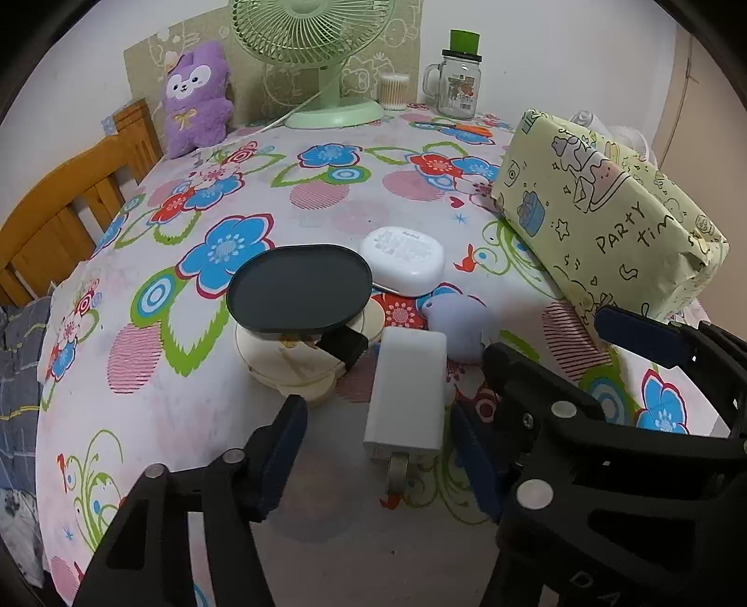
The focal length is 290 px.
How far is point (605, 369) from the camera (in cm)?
13.7
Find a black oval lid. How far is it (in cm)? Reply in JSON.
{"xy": [304, 289], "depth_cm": 13.3}
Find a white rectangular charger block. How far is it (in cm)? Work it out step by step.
Location: (408, 397)
Endpoints: (372, 391), (446, 400)
Size in the image = √((446 - 372)² + (400 - 391)²) = 75 px
Physical size ≈ 2.5 cm
Distance = focal length × physical size / size in the image = 290 × 2.5 / 75 = 9.7 cm
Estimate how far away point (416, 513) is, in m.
0.101
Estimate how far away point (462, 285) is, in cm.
17.1
